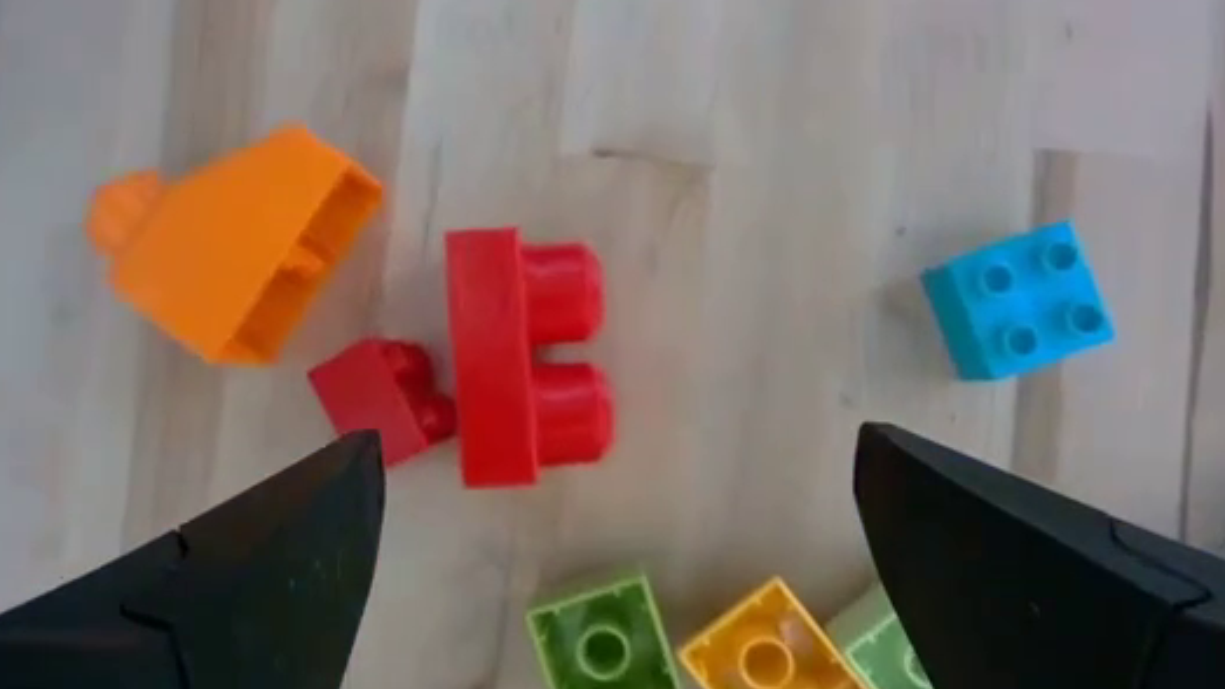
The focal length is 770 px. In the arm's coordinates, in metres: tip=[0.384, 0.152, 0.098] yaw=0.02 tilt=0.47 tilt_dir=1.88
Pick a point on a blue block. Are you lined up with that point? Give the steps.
Blue block: pixel (1015, 298)
Spot straight below the gripper: (659, 440)
Error right in the picture ≈ 0.088 m
Error up in the picture ≈ 0.035 m
Picture right, in the arm's axes = (cos(yaw), sin(yaw)) = (cos(0.02), sin(0.02)) = (1.000, 0.020)
Picture up, in the arm's axes = (-sin(yaw), cos(yaw)) = (-0.020, 1.000)
Move = error right × picture right + error up × picture up = 0.088 × (1.000, 0.020) + 0.035 × (-0.020, 1.000) = (0.087, 0.037) m
Target = tip + move = (0.384, 0.152) + (0.087, 0.037) = (0.471, 0.189) m
Distance to move = √(0.087² + 0.037²) = 0.095 m
Lined up (within 0.02 m)? 0.095 ≥ 0.02, so no
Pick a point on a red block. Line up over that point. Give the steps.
Red block: pixel (523, 362)
Spot straight below the gripper: (659, 440)
Error right in the picture ≈ -0.032 m
Error up in the picture ≈ 0.020 m
Picture right, in the arm's axes = (cos(yaw), sin(yaw)) = (cos(0.02), sin(0.02)) = (1.000, 0.020)
Picture up, in the arm's axes = (-sin(yaw), cos(yaw)) = (-0.020, 1.000)
Move = error right × picture right + error up × picture up = -0.032 × (1.000, 0.020) + 0.020 × (-0.020, 1.000) = (-0.032, 0.019) m
Target = tip + move = (0.384, 0.152) + (-0.032, 0.019) = (0.352, 0.171) m
Distance to move = √((-0.032)² + 0.019²) = 0.037 m
Lined up to begin with (within 0.02 m)? 0.037 ≥ 0.02, so no
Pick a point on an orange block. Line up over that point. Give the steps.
Orange block: pixel (242, 240)
Spot straight below the gripper: (659, 440)
Error right in the picture ≈ -0.104 m
Error up in the picture ≈ 0.051 m
Picture right, in the arm's axes = (cos(yaw), sin(yaw)) = (cos(0.02), sin(0.02)) = (1.000, 0.020)
Picture up, in the arm's axes = (-sin(yaw), cos(yaw)) = (-0.020, 1.000)
Move = error right × picture right + error up × picture up = -0.104 × (1.000, 0.020) + 0.051 × (-0.020, 1.000) = (-0.105, 0.049) m
Target = tip + move = (0.384, 0.152) + (-0.105, 0.049) = (0.279, 0.201) m
Distance to move = √((-0.105)² + 0.049²) = 0.116 m
Lined up to begin with (within 0.02 m)? 0.116 ≥ 0.02, so no
